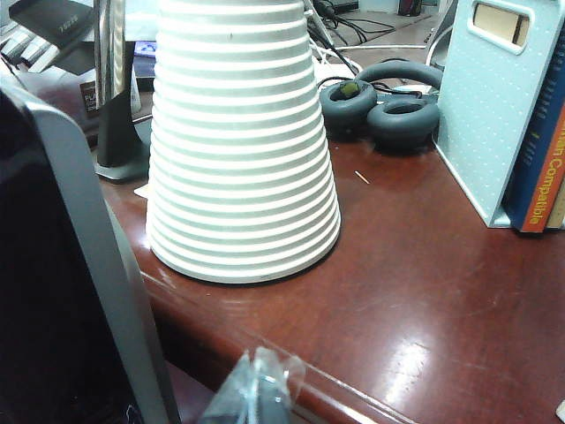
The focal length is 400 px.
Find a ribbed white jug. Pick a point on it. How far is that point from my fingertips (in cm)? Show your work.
Where the fingertips would meet: pixel (250, 373), depth ≈ 9.5 cm
Ribbed white jug: pixel (244, 211), depth ≈ 27.5 cm
Ahead = object depth - fingertip depth = 27.5 - 9.5 = 18.0 cm
Right of the fingertips ≈ -2.2 cm
Down from the fingertips ≈ -3.9 cm
Distance = √(ahead² + right² + down²) = √(18.0² + (-2.2)² + (-3.9)²) = 18.5 cm
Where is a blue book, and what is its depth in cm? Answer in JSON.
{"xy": [536, 177], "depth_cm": 31.9}
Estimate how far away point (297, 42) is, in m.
0.259
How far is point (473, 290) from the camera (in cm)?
28.9
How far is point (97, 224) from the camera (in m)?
0.170
